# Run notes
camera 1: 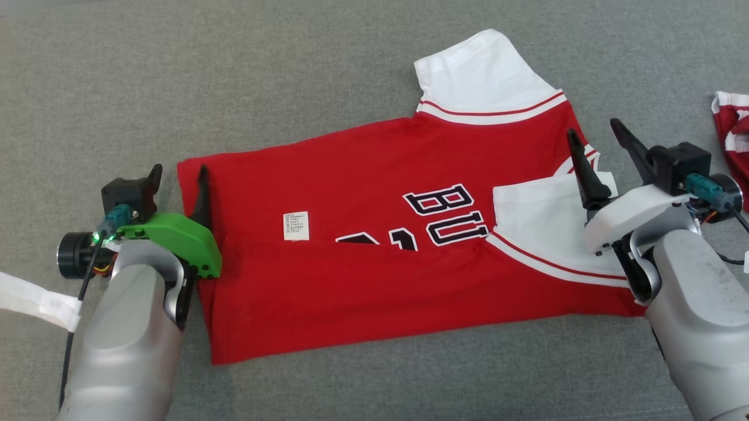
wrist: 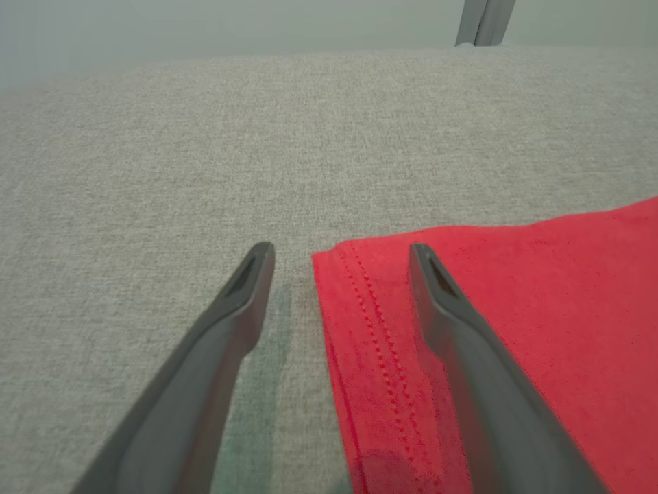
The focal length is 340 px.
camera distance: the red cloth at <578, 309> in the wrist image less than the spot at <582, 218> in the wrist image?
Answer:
Yes
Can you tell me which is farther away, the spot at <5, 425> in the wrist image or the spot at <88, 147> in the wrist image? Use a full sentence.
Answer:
Of the spot at <5, 425> in the wrist image and the spot at <88, 147> in the wrist image, the one sitting further away is the spot at <88, 147> in the wrist image.
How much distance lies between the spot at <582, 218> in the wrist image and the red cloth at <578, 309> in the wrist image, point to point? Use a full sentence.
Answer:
Measured in 3D, the distance from the spot at <582, 218> in the wrist image to the red cloth at <578, 309> in the wrist image is 4.3 centimetres.
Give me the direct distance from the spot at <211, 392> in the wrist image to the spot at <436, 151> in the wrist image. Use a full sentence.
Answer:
Going straight from the spot at <211, 392> in the wrist image to the spot at <436, 151> in the wrist image covers 14.1 centimetres.
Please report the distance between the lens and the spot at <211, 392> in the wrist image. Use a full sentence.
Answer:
Relative to the camera, the spot at <211, 392> in the wrist image sits at a depth of 6.6 centimetres.
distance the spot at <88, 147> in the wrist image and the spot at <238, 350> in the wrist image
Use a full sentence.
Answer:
The real-world distance between the spot at <88, 147> in the wrist image and the spot at <238, 350> in the wrist image is approximately 17.0 centimetres.
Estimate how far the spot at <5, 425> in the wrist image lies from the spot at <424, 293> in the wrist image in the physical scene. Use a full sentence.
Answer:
Taking depth into account, the spot at <424, 293> in the wrist image and the spot at <5, 425> in the wrist image are 13.5 centimetres apart.
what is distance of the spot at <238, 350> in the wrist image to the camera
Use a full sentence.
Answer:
The estimated depth of the spot at <238, 350> in the wrist image from the camera is 7.7 centimetres.
